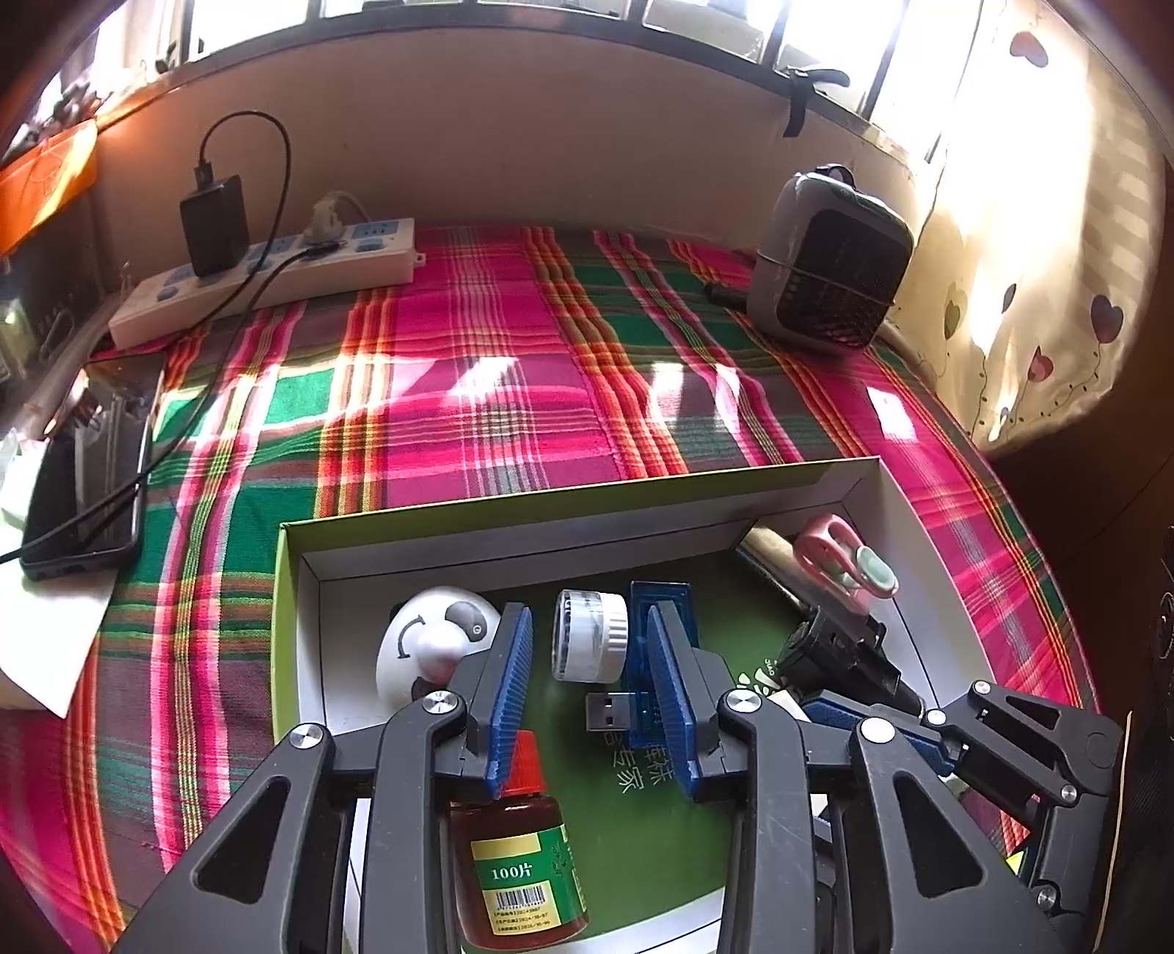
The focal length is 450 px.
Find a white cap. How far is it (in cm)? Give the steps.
Pixel: (588, 647)
Endpoints: (553, 634), (627, 640)
Size in the image = √((627 − 553)² + (640 − 634)²) = 74 px
True size ≈ 2.0 cm
Depth = focal length × true size ÷ size in the image = 450 × 2.0 ÷ 74 = 12.2 cm
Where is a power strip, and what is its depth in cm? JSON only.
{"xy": [376, 253], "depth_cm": 24.0}
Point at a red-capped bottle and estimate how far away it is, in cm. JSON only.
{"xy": [527, 882], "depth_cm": 7.2}
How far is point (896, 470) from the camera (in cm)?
24.3
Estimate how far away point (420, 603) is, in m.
0.118
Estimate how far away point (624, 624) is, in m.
0.121
